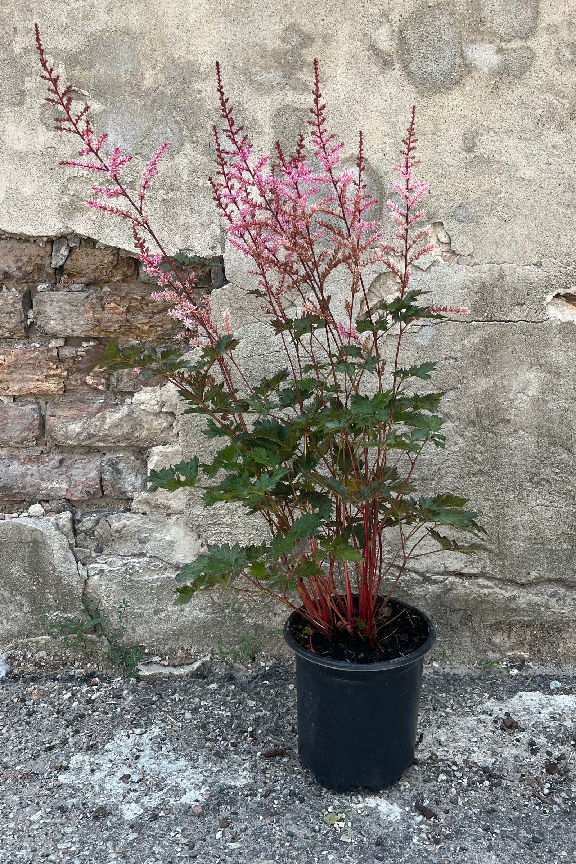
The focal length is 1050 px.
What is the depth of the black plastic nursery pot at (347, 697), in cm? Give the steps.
Endpoints: (389, 599), (389, 784)
True size ≈ 21.9 cm
Size in pixels = 784 - 599 = 185 px
Depth = focal length · true size / size in pixels = 1050 · 21.9 / 185 = 124.3 cm
